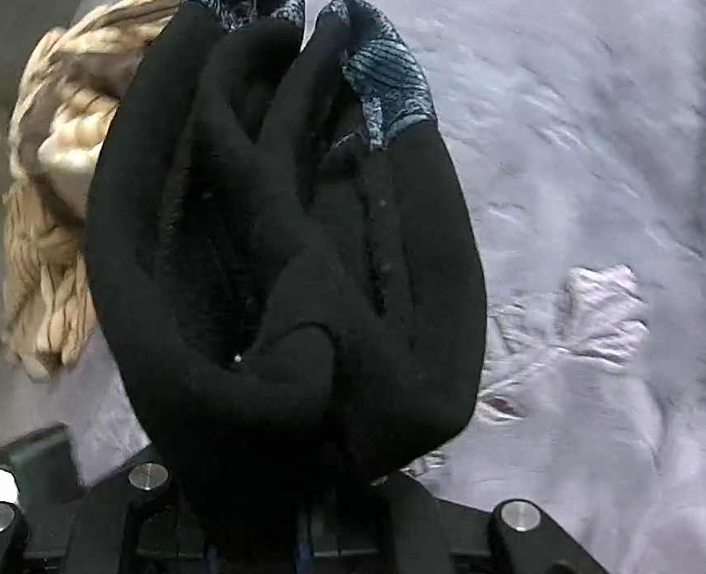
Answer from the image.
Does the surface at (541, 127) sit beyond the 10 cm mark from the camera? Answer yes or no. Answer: Yes
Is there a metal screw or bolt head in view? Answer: Yes, on the gripper.
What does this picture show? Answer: A gripper holds a bunched-up black cloth item with blue patterned parts above a pale, shiny fabric surface.
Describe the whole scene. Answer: A black folded fabric item with blue patterned sections fills the middle of the view, held at the gripper along the bottom edge. Behind it is a pale grey-lilac cloth with a leaf-like embroidered design. A tan, braided or woven-looking object sits at the upper left.
